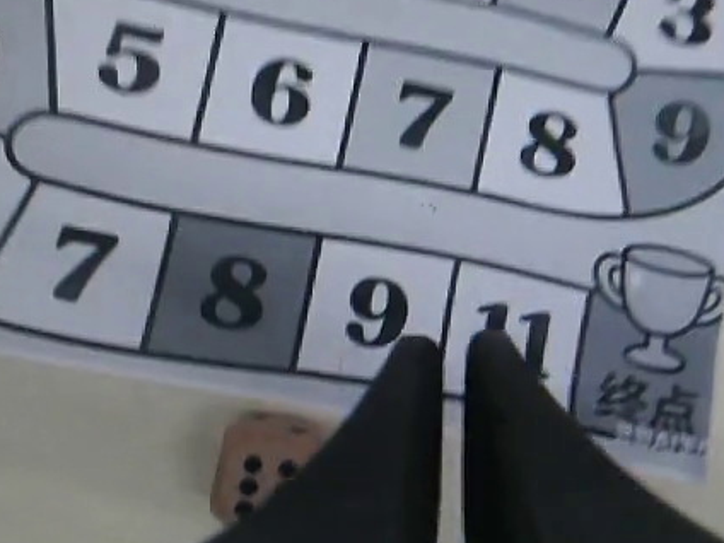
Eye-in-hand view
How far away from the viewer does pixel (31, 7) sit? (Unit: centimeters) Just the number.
27.0
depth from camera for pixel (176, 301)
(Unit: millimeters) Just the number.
273
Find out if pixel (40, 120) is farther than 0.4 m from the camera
no
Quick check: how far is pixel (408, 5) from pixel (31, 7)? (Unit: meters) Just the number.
0.119
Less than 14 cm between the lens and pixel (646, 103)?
no
